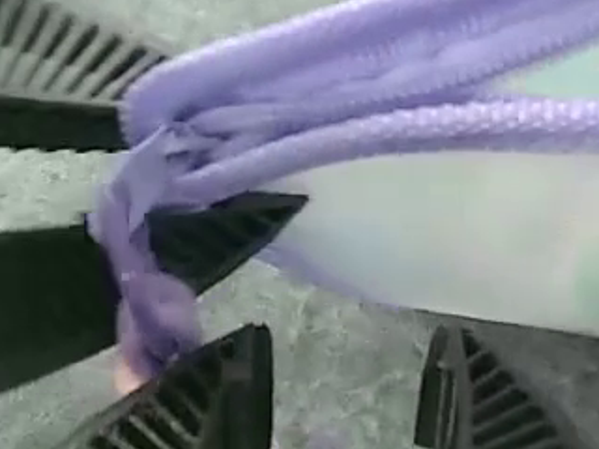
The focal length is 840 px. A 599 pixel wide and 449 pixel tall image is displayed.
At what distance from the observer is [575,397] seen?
0.913ft

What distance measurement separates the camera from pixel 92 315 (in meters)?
0.131

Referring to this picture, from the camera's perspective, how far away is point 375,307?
0.308 meters

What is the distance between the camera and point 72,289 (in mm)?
128

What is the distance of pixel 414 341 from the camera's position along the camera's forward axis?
298 mm

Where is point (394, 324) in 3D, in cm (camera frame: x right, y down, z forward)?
(3.4, 3.6, 30.3)

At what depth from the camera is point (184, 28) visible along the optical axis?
392 millimetres

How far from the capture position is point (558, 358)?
0.285 metres

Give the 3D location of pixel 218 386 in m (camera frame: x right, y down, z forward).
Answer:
(-0.011, 0.023, 0.119)

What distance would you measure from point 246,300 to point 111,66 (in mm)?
191

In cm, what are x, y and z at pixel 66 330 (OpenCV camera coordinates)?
(-3.4, 1.6, 12.6)

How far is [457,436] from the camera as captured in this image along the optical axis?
105 mm

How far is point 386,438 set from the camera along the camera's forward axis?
0.932 ft
